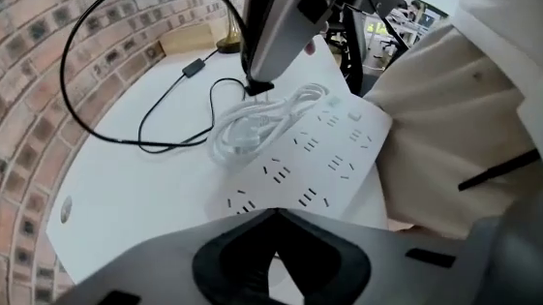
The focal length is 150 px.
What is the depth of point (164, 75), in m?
0.345
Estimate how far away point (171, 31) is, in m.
0.410
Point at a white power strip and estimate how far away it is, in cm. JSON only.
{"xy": [316, 166], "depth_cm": 13.0}
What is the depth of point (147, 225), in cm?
12.3
